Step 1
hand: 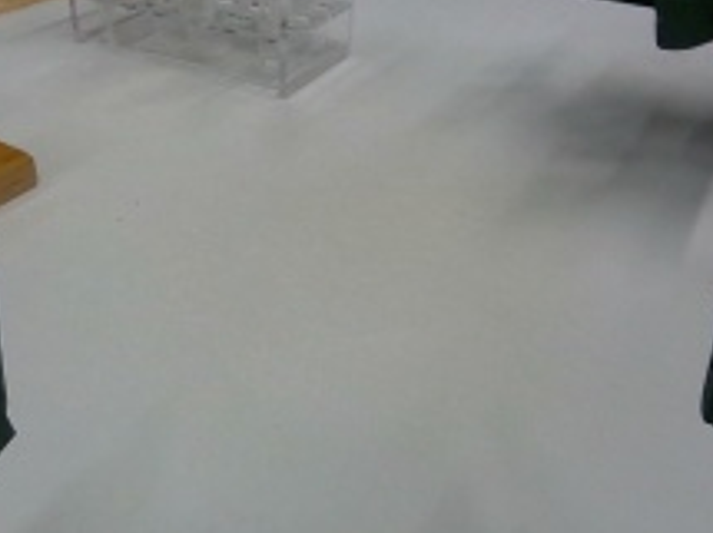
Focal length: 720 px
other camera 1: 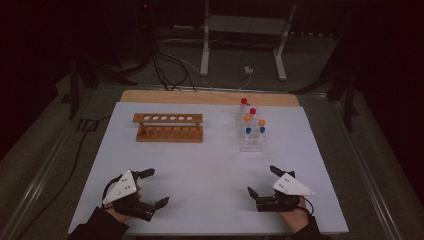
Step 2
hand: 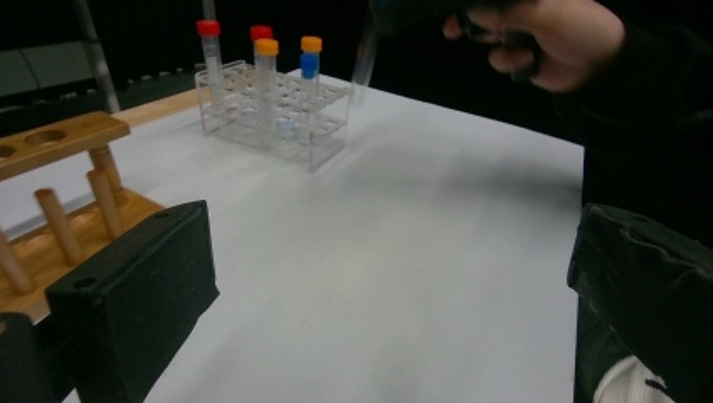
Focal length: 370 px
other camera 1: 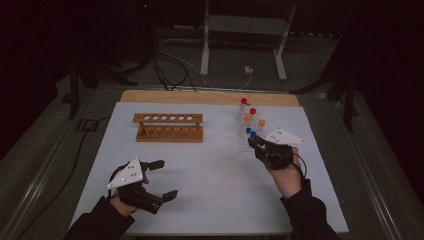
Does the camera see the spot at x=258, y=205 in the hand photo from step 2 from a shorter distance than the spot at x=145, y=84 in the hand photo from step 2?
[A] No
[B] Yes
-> B
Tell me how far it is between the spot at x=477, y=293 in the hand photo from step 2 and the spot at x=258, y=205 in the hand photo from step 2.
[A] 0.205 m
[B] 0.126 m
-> A
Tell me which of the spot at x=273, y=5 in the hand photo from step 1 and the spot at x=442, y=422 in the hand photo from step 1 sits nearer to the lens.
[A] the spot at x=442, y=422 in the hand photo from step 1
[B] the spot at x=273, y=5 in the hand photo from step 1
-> A
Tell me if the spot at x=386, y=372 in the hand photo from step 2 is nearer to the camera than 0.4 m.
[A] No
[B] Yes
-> B
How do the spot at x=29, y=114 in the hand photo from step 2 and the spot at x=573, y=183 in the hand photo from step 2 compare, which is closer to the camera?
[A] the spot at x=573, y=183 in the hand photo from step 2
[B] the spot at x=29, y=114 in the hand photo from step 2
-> A
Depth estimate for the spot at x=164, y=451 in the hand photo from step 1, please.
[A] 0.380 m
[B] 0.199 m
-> B
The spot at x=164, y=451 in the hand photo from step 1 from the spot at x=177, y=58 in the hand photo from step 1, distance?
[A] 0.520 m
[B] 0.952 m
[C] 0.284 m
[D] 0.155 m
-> C
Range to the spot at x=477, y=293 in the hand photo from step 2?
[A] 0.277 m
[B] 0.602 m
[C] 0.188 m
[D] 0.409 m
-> A
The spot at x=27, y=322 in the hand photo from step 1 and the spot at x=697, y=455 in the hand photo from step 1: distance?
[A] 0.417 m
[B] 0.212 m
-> B
